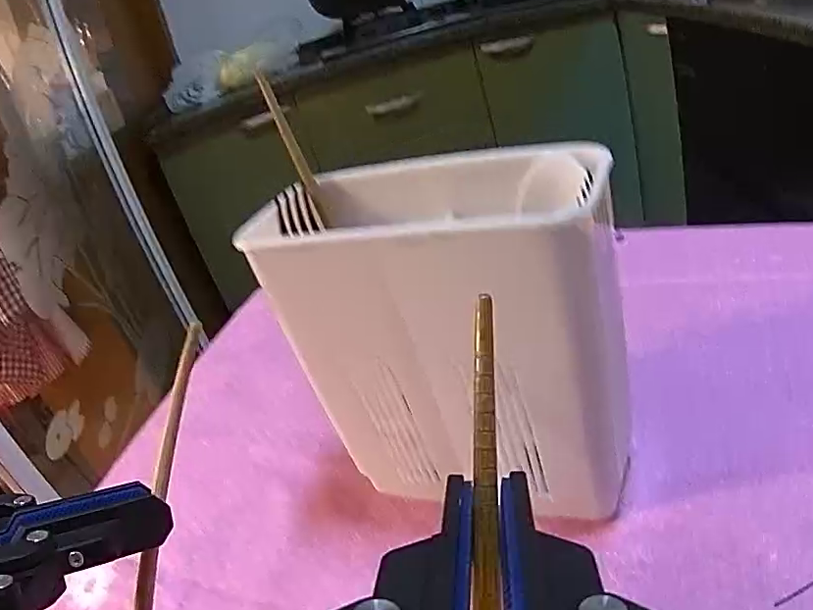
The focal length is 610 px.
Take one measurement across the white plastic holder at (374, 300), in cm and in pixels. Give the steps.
True span ≈ 14.9 cm
Edges: (419, 158), (444, 486)
Apparent span = √((444 − 419)² + (486 − 158)²) = 329 px
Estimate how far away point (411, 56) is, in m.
1.37
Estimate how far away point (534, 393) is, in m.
0.22
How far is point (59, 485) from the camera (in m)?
0.73
